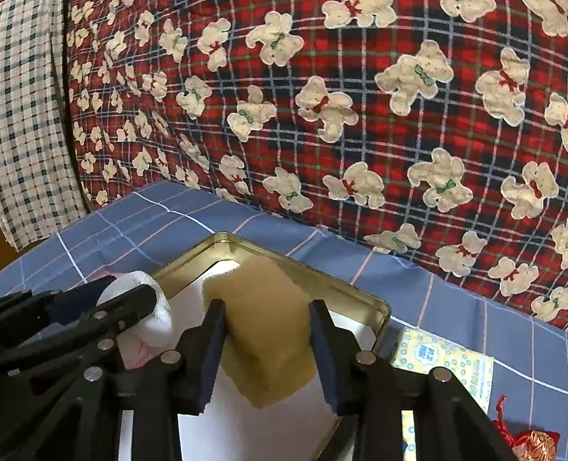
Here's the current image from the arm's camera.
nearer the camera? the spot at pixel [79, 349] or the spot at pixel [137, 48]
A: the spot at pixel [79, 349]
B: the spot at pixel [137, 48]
A: the spot at pixel [79, 349]
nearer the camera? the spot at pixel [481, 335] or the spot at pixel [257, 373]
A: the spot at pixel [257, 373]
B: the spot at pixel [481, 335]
A: the spot at pixel [257, 373]
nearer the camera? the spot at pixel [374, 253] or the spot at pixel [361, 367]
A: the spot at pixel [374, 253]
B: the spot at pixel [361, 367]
B: the spot at pixel [361, 367]
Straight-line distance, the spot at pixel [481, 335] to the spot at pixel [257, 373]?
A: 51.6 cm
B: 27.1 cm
B: 27.1 cm
